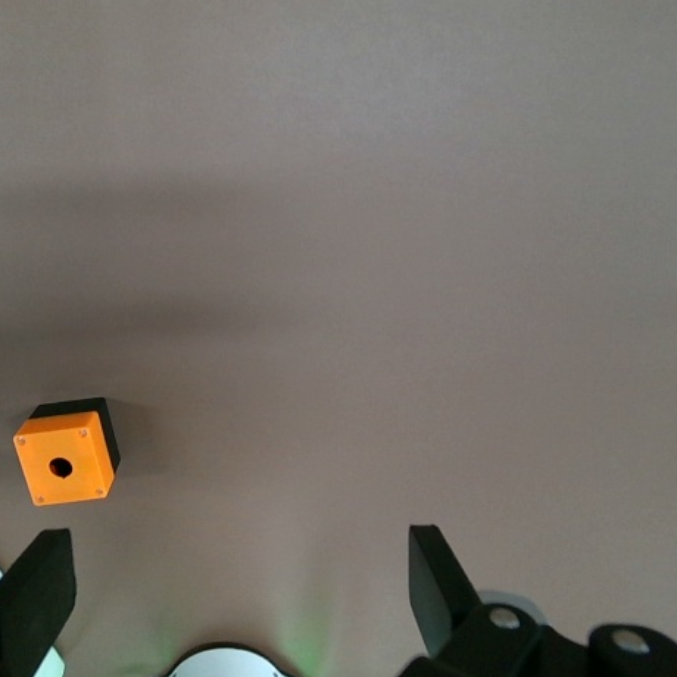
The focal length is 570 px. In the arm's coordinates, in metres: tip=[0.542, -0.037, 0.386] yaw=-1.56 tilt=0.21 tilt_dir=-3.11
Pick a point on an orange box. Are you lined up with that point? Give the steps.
Orange box: at (66, 451)
Where the gripper would land: (260, 260)
Offset right in the picture ~ -0.182 m
Offset up in the picture ~ -0.163 m
Picture right, in the arm's axes = (cos(yaw), sin(yaw)) = (cos(-1.56), sin(-1.56)) = (0.011, -1.000)
Picture up, in the arm's axes = (-sin(yaw), cos(yaw)) = (1.000, 0.011)
Move = offset right * picture right + offset up * picture up = -0.182 * (0.011, -1.000) + (-0.163) * (1.000, 0.011) = (-0.165, 0.180) m
Target = tip + move = (0.542, -0.037) + (-0.165, 0.180) = (0.377, 0.143) m
Length of the move = sqrt((-0.165)**2 + 0.180**2) = 0.244 m
Lined up (within 0.02 m)? 0.244 >= 0.02, so no
